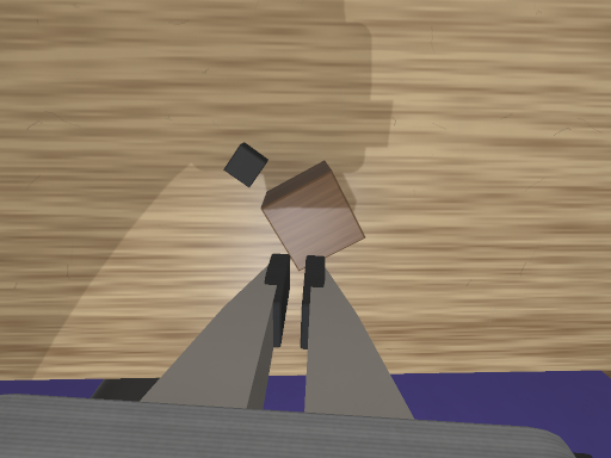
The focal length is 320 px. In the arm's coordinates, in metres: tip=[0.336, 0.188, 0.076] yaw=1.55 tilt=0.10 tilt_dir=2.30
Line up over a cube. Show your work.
Cube: pixel (312, 215)
Where the gripper would land: (296, 222)
Error right in the picture ≈ 0.009 m
Error up in the picture ≈ 0.005 m
Picture right, in the arm's axes = (cos(yaw), sin(yaw)) = (cos(1.55), sin(1.55)) = (0.021, 1.000)
Picture up, in the arm's axes = (-sin(yaw), cos(yaw)) = (-1.000, 0.021)
Move = error right × picture right + error up × picture up = 0.009 × (0.021, 1.000) + 0.005 × (-1.000, 0.021) = (-0.005, 0.009) m
Goal = tip + move = (0.336, 0.188) + (-0.005, 0.009) = (0.331, 0.197) m
Distance to move = √((-0.005)² + 0.009²) = 0.010 m
Lined up before moving (within 0.02 m)? 0.010 < 0.02, so yes
